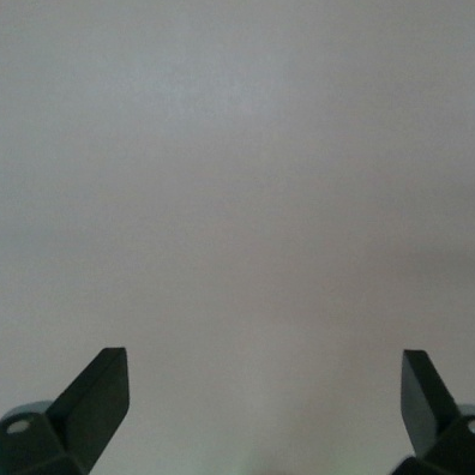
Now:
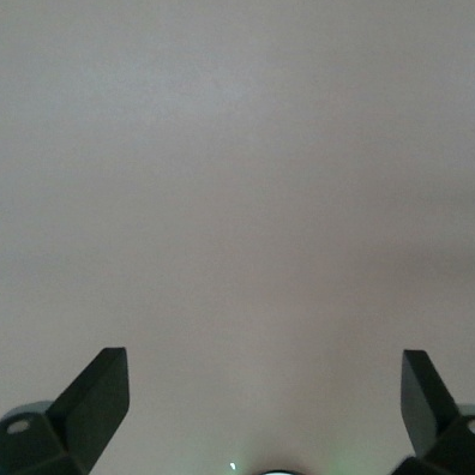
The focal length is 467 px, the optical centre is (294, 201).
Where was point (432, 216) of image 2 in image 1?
[445, 244]
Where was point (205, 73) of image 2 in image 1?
[221, 88]
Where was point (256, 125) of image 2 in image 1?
[270, 142]
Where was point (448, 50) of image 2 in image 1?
[470, 76]
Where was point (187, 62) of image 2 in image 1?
[204, 76]
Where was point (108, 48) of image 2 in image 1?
[126, 58]
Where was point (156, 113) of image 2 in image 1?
[170, 126]
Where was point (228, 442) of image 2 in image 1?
[228, 455]
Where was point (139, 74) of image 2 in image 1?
[155, 86]
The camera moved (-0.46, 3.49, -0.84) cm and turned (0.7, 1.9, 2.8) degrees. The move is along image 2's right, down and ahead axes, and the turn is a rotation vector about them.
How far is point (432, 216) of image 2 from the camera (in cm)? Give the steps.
Same point in image 1: (445, 244)
Lens distortion: small
Without the rotation = (445, 244) rotated by (-0.7, -1.9, -2.8) degrees = (430, 242)
Parallax in y = 242 - 216 = 26 px
Pixels from centre = 242 - 201 = 41 px
Depth = (focal length * move down - pixels from centre * move ahead) / parallax = (467 * 3.49 - 41 * (-0.84)) / 26 = (1629.83 - (-34.44)) / 26 = 1664.27 / 26 = 64.0 cm
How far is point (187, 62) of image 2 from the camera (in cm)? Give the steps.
Same point in image 1: (204, 76)
Lens distortion: small
Without the rotation = (204, 76) rotated by (-0.7, -1.9, -2.8) degrees = (182, 86)
Parallax in y = 86 - 62 = 24 px
Pixels from centre = 86 - 201 = -115 px
Depth = (focal length * move down - pixels from centre * move ahead) / parallax = (467 * 3.49 - (-115) * (-0.84)) / 24 = (1629.83 - 96.6) / 24 = 1533.23 / 24 = 63.9 cm
